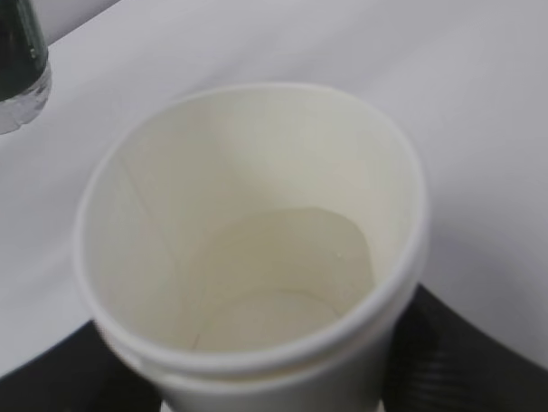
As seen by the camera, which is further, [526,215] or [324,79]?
[324,79]

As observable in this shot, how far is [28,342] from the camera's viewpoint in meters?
0.24

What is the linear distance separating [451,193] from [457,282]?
4.6cm

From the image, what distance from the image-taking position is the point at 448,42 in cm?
27.9

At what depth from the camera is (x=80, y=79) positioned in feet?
1.61

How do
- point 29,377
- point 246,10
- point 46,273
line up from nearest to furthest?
1. point 29,377
2. point 46,273
3. point 246,10

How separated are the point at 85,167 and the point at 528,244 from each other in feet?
1.00

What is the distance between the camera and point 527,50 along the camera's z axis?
24.6 cm

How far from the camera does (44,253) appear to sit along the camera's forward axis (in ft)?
0.96

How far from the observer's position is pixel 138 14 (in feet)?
1.89

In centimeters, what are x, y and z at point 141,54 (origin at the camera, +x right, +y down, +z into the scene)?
(-14.1, -16.1, 47.0)

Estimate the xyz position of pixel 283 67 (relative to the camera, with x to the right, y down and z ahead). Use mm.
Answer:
(7, -107, 338)

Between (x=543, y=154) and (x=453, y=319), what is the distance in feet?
0.48

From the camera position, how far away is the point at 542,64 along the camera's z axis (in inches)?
9.21

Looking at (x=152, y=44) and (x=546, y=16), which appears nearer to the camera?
(x=546, y=16)

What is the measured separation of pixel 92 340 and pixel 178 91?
12.75 inches

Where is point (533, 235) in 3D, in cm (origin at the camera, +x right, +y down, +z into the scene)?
(10.0, 1.1, 17.4)

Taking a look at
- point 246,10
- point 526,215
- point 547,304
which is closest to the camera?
point 547,304

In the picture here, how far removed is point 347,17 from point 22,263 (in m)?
0.30

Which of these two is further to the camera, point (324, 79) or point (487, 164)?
point (324, 79)

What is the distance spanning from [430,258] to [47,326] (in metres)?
0.20

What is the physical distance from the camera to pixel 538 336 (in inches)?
5.89

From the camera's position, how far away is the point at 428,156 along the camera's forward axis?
0.726 feet
